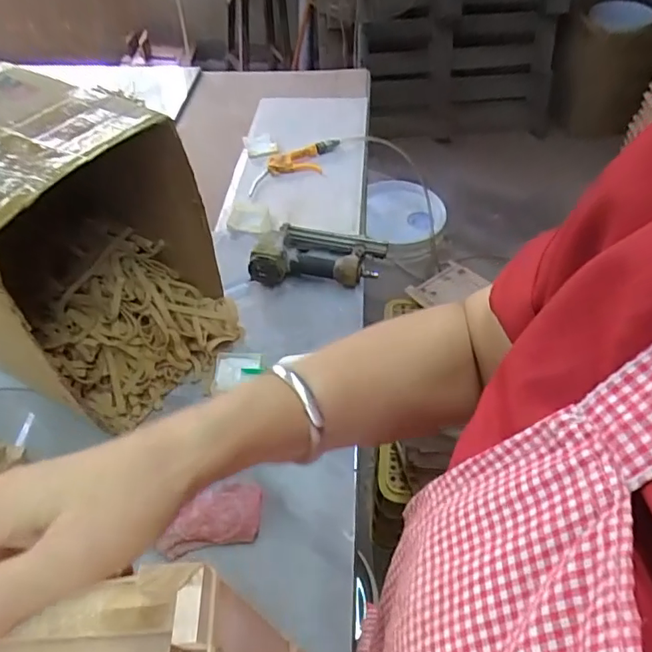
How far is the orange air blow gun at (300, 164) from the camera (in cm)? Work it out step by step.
Edge pixels: (249, 195), (340, 140)
Real size ≈ 24.3 cm
Apparent size = √((340 - 249)² + (195 - 140)²) = 106 px
Focal length ≈ 520 px
Distance from the camera = focal length × real size / apparent size = 520 × 24.3 / 106 = 119.2 cm
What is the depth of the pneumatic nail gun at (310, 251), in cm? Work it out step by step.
Edge pixels: (250, 254), (386, 256)
Real size ≈ 25.1 cm
Apparent size = √((386 - 250)² + (256 - 254)²) = 136 px
Distance from the camera = focal length × real size / apparent size = 520 × 25.1 / 136 = 96.0 cm
